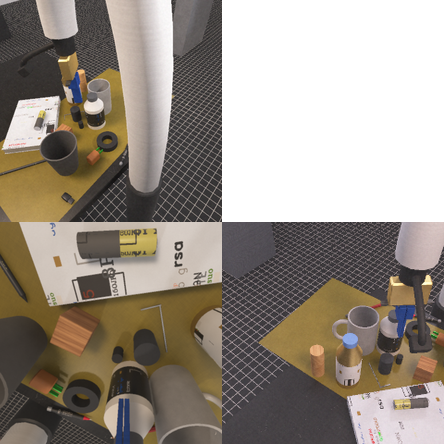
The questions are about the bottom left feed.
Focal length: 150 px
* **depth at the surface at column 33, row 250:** 17.0 cm
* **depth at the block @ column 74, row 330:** 16.9 cm
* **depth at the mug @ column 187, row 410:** 14.2 cm
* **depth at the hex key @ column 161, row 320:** 19.7 cm
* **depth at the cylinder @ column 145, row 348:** 16.6 cm
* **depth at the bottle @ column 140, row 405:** 15.0 cm
